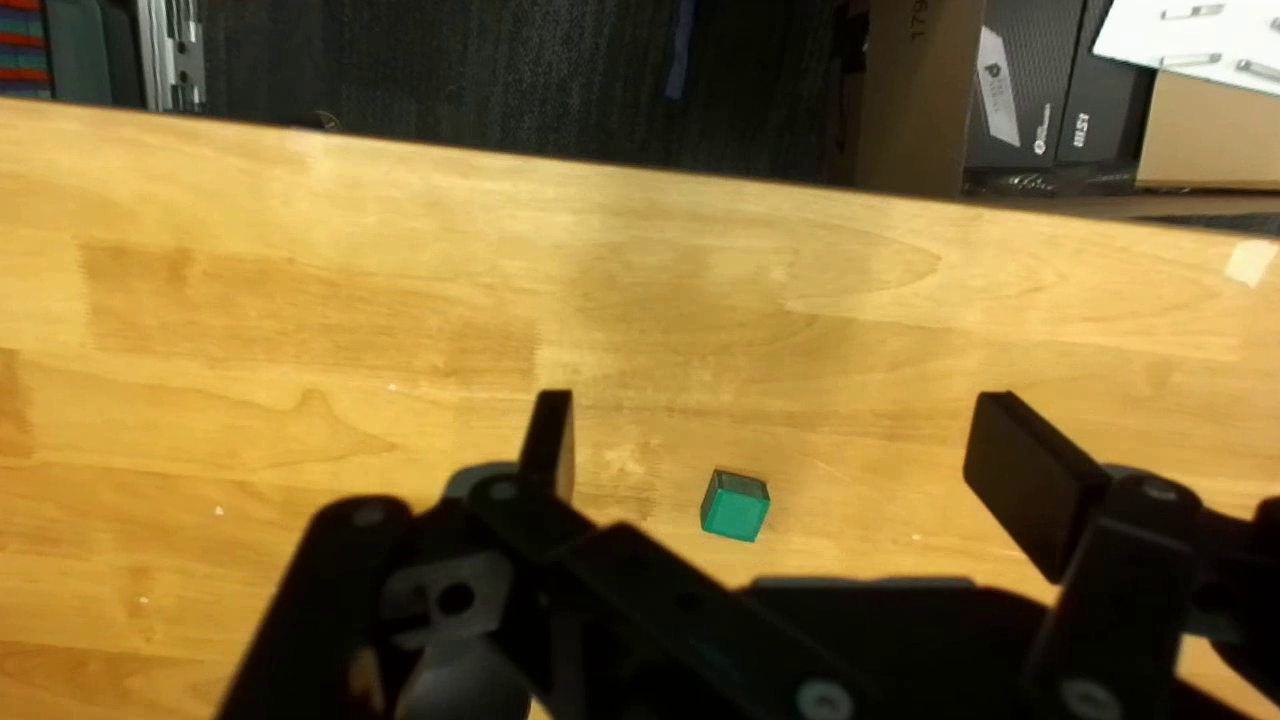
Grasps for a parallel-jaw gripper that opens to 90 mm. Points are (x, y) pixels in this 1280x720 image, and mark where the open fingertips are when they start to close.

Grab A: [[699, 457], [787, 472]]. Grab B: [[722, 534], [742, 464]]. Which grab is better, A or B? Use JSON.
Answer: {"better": "B", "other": "slips"}

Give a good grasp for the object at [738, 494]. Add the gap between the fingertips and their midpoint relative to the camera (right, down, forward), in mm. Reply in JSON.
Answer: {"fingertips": [[689, 491], [775, 510]], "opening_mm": 57, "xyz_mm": [58, 89, 473]}

